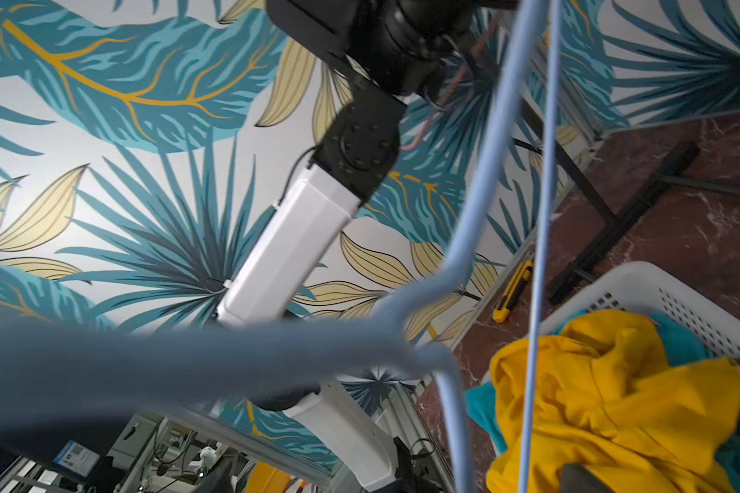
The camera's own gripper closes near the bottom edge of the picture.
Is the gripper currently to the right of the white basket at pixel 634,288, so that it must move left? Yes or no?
no
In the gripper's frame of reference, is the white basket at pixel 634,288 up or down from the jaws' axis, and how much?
down 92 mm
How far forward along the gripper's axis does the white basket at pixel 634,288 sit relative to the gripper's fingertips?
308 mm
